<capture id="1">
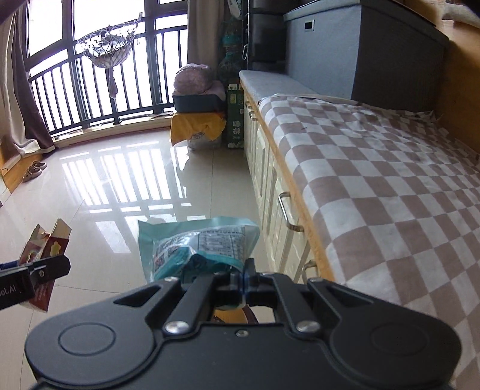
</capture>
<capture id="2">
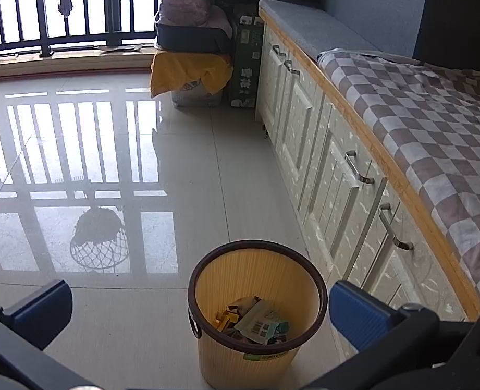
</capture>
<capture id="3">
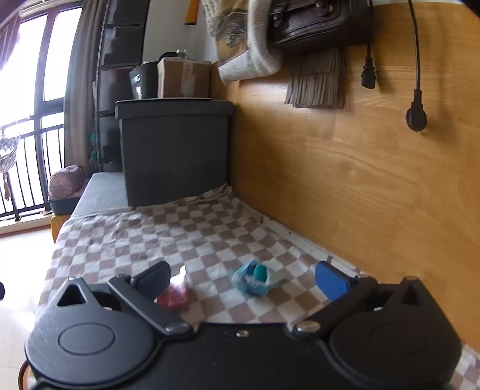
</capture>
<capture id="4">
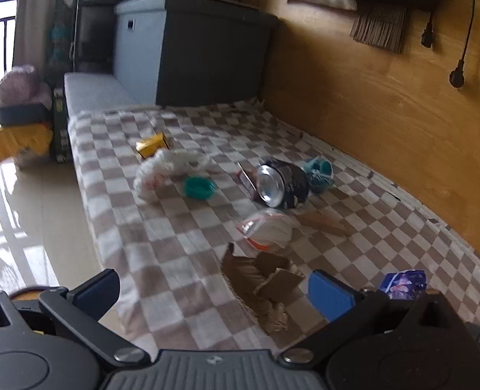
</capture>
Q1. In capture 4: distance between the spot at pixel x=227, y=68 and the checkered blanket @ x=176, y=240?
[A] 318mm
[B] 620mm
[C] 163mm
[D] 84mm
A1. [B]

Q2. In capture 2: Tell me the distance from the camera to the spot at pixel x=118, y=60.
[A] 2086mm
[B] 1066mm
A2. [A]

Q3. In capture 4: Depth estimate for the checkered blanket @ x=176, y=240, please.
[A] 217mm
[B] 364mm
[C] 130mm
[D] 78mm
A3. [B]

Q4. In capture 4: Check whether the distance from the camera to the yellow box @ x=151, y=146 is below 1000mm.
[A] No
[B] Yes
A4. [B]

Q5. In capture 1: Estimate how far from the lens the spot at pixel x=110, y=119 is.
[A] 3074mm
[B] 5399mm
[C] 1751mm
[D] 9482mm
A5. [C]

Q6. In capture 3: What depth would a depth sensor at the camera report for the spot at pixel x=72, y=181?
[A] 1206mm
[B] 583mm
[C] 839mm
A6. [A]

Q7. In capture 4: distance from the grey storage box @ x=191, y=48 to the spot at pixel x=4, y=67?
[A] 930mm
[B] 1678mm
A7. [B]

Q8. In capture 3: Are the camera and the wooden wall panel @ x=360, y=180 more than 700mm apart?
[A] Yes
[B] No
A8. [B]

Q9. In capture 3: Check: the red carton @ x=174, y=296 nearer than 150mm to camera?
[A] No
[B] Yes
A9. [A]

